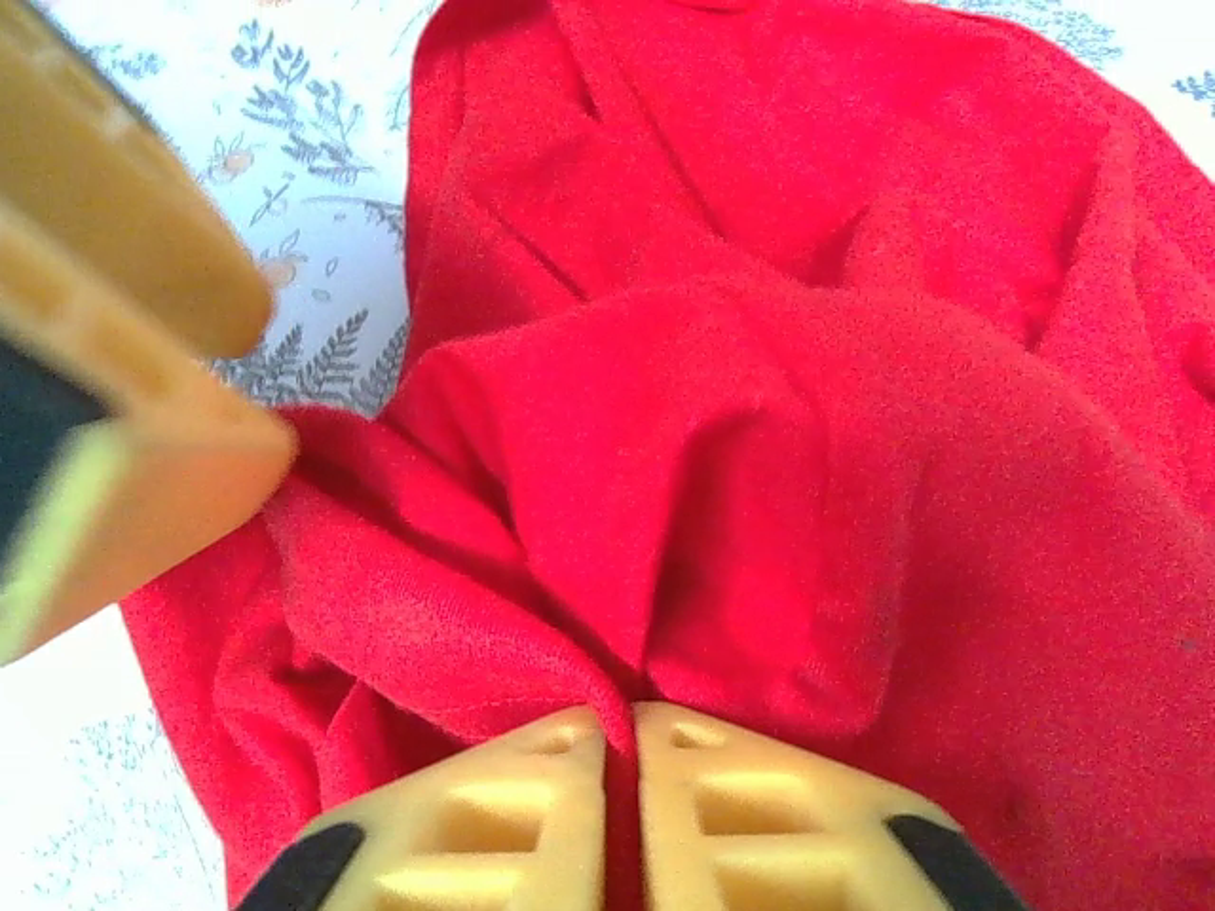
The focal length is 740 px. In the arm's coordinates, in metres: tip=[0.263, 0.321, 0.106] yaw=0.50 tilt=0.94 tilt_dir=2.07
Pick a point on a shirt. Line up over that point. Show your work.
Shirt: at (798, 437)
Spot straight below the gripper: (619, 792)
Error right in the image: about 0.024 m
Error up in the image: about 0.035 m
Image right, in the arm's axes = (cos(yaw), sin(yaw)) = (cos(0.50), sin(0.50)) = (0.878, 0.479)
Image up, in the arm's axes = (-sin(yaw), cos(yaw)) = (-0.479, 0.878)
Move = error right * image right + error up * image up = 0.024 * (0.878, 0.479) + 0.035 * (-0.479, 0.878) = (0.004, 0.042) m
Target = tip + move = (0.263, 0.321) + (0.004, 0.042) = (0.267, 0.363) m
Length of the move = sqrt(0.004^2 + 0.042^2) = 0.042 m
Lined up before the move (within 0.02 m)? 0.042 >= 0.02, so no
